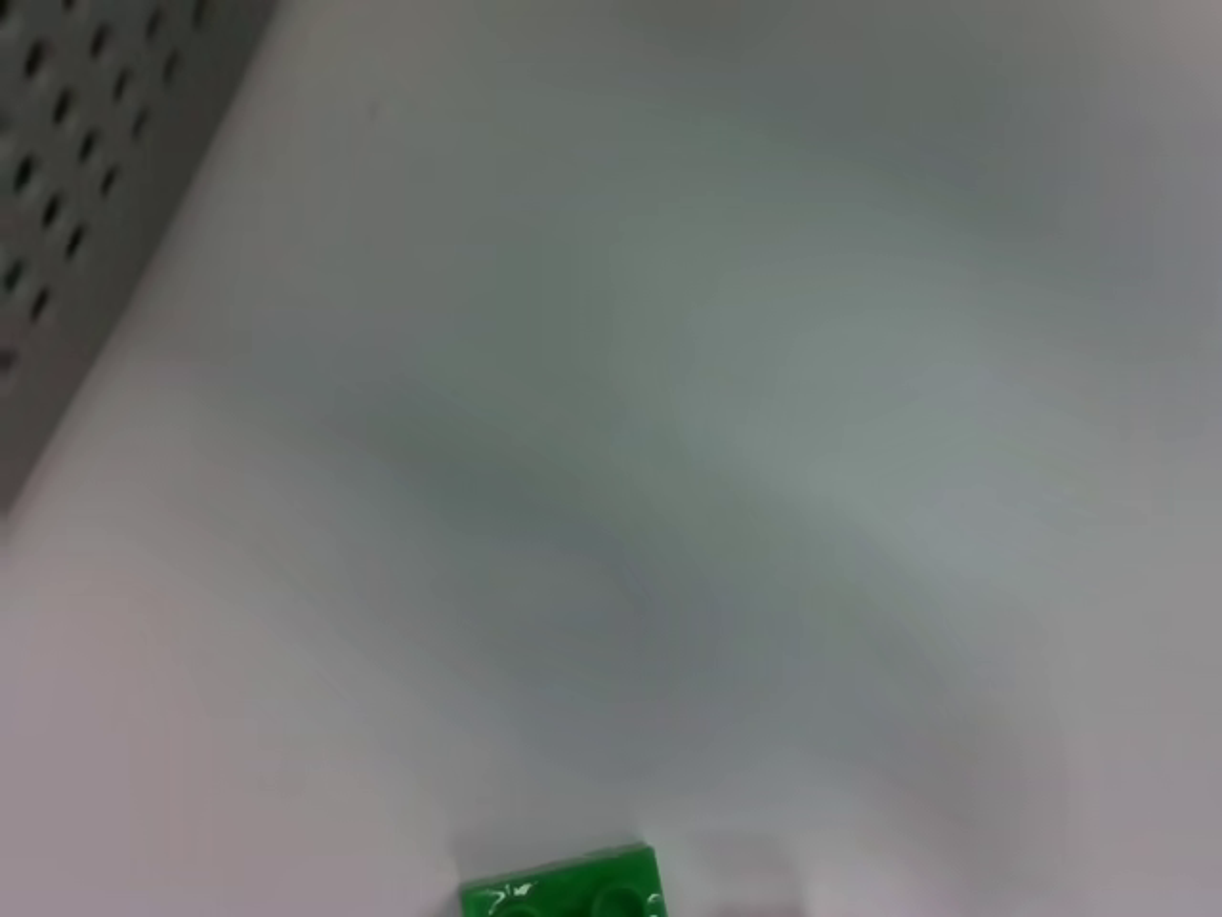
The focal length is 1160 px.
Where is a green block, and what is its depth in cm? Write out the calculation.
Position in the image: (613, 883)
Endpoints: (485, 880), (659, 880)
Apparent size = 659 - 485 = 174 px
Actual size ≈ 2.8 cm
Distance from the camera = focal length × actual size / apparent size = 1160 × 2.8 / 174 = 18.7 cm
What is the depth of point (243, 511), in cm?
19.8
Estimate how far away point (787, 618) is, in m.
0.206
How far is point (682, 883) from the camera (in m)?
0.193
